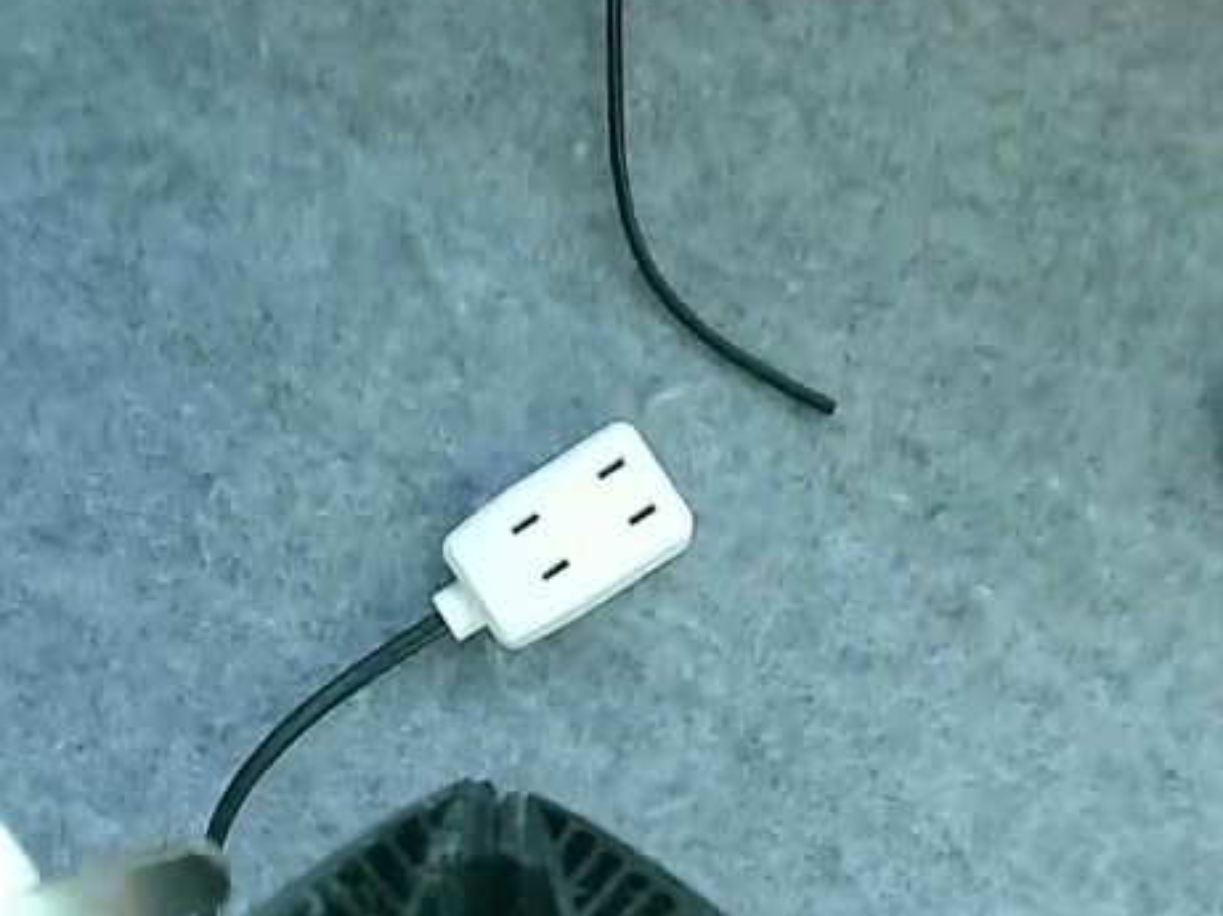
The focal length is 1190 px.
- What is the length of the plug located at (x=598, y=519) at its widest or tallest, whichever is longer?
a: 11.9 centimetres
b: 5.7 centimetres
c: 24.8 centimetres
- b
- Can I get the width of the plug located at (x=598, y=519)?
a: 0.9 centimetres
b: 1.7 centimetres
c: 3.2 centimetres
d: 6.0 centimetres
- c
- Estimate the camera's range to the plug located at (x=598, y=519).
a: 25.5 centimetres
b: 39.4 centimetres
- a
